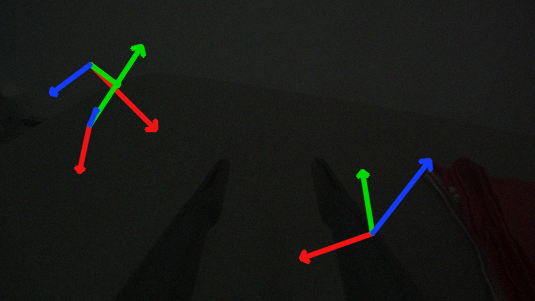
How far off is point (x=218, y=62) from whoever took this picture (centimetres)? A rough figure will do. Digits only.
57
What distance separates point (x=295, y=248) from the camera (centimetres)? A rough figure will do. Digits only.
17
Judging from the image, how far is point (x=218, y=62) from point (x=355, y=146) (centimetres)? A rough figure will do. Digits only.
47
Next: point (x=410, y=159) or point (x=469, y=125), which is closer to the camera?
point (x=410, y=159)
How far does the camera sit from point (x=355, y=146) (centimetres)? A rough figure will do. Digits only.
28
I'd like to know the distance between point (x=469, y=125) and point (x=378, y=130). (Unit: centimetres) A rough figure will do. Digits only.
29
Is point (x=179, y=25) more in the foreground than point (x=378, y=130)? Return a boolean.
false
